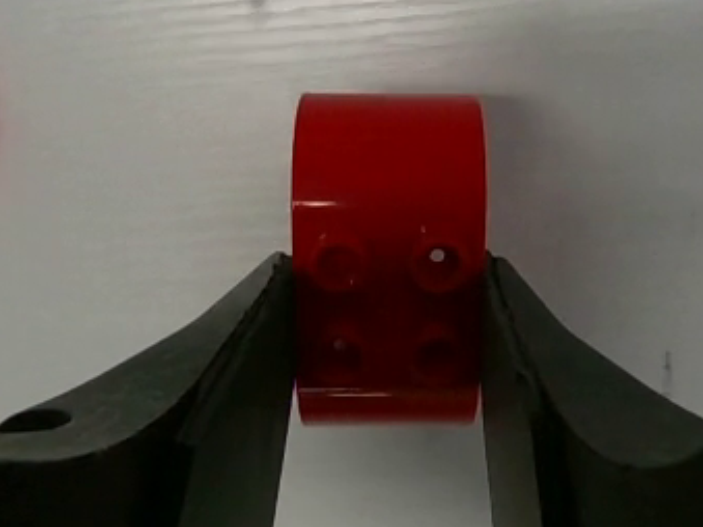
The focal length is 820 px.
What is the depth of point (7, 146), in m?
0.192
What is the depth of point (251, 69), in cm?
18.3
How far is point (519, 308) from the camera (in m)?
0.116
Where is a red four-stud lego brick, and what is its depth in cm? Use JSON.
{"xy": [384, 196], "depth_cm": 13.1}
